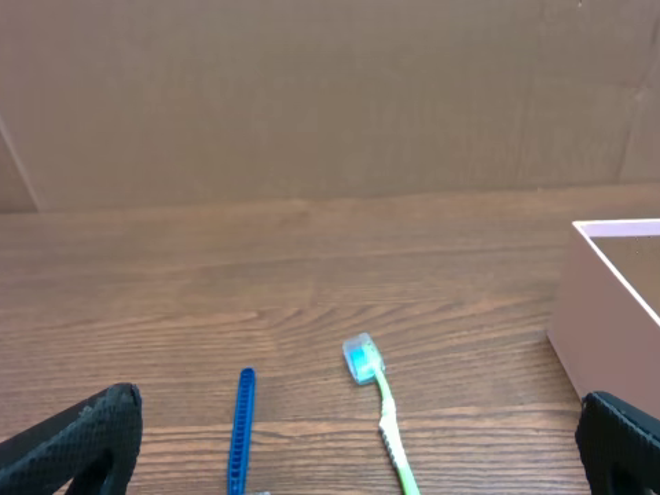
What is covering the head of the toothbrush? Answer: A clear, bluish plastic cap
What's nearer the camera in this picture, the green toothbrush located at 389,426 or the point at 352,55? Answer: green toothbrush located at 389,426
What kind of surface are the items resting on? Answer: They are resting on a brown surface with a wood-grain pattern.
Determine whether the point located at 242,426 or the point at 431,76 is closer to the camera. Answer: point located at 242,426
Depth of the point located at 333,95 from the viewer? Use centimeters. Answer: 54.8
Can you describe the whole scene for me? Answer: A green toothbrush with a covered head and a slim blue object lie on a brown wood-grain surface. An open box with pale sides stands at the right, and a plain brown backdrop rises behind everything. Dark gripper fingers show at the lower left and right edges.
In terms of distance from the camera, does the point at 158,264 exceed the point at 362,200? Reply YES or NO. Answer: NO.
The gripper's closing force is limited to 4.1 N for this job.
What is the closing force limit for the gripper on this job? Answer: 4.1 N
